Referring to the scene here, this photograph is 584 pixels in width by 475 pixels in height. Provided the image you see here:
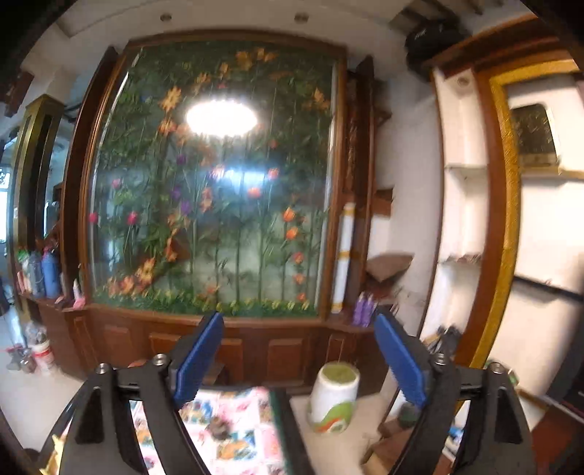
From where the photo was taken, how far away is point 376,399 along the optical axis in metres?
1.528

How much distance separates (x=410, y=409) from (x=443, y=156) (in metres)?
1.485

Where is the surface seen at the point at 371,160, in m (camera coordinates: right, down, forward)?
(0.511, -0.630, 1.411)

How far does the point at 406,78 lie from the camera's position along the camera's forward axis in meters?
1.383

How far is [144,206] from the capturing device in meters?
1.172

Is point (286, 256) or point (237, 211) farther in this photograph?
point (286, 256)

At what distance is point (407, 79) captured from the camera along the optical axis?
1370 mm

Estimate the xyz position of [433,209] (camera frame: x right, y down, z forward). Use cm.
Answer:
(92.6, -28.9, 131.6)

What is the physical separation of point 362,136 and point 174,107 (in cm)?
135.6

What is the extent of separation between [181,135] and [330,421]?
206.1 centimetres

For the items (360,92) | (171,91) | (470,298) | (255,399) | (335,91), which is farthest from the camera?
(360,92)

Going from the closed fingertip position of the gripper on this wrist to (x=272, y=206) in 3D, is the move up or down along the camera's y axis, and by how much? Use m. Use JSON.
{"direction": "up", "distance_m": 0.323}

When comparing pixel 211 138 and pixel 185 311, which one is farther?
pixel 185 311

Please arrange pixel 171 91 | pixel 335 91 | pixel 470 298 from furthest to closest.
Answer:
pixel 335 91, pixel 171 91, pixel 470 298

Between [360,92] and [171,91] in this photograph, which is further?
[360,92]

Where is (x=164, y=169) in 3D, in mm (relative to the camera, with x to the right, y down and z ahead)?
(-836, -514, 1162)

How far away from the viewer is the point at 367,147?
1.427 m

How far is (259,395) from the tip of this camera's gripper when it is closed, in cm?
78.0

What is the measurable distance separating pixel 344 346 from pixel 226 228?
44.62 inches

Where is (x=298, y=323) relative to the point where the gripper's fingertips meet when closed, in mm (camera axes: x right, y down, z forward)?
(7, 450, 1341)

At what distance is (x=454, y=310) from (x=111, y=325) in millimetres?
2243

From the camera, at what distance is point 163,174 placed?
45.98 inches

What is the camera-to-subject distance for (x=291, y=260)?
4.949ft

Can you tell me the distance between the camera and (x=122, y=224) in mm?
1152

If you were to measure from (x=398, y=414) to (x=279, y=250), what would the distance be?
56.22 inches

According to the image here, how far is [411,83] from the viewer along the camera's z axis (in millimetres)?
1329

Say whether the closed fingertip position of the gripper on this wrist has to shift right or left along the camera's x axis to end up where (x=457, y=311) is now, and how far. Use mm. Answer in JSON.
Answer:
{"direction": "right", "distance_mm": 890}
